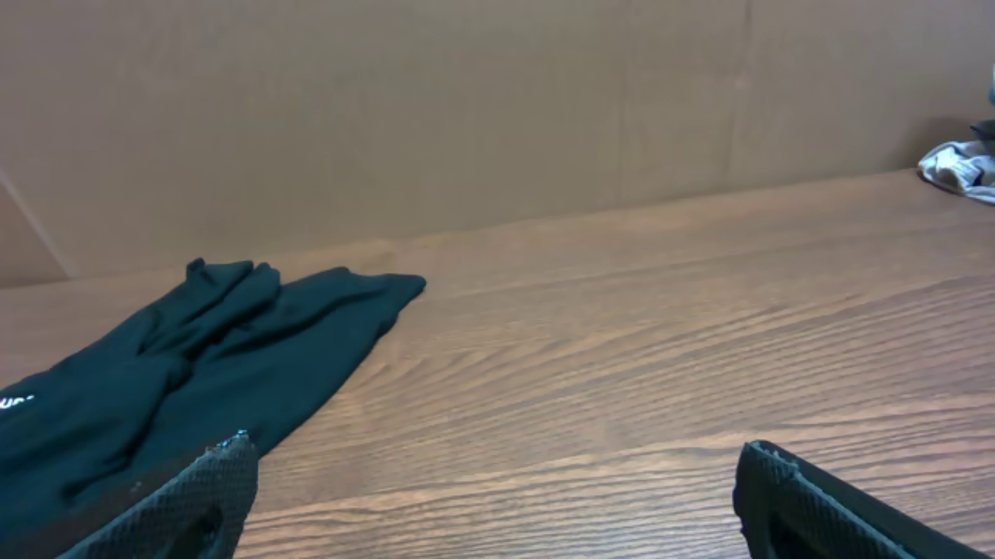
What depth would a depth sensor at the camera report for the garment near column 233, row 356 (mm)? 405 millimetres
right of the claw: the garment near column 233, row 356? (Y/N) N
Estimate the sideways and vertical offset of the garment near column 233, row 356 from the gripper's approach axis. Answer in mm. left 214 millimetres, down 161 millimetres
